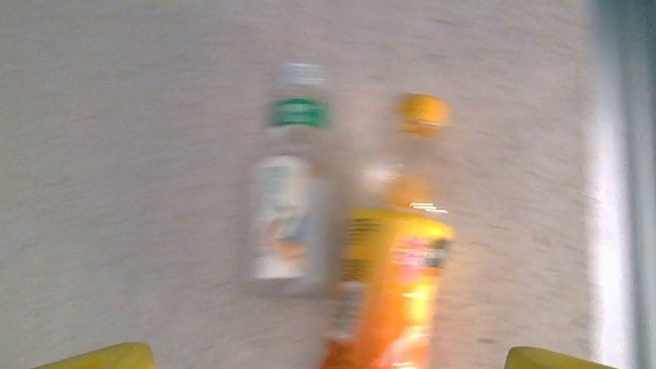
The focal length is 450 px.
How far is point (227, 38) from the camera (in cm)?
38.3
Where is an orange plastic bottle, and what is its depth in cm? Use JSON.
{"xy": [397, 235], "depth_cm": 24.9}
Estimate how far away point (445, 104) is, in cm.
31.6
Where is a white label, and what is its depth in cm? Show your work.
Position in the image: (289, 231)
Edge pixels: (289, 277), (292, 156)
Size in the image = √((292 - 289)² + (277 - 156)²) = 121 px
Actual size ≈ 7.5 cm
Distance from the camera = focal length · actual size / size in the image = 450 · 7.5 / 121 = 27.9 cm
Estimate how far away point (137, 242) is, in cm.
37.2
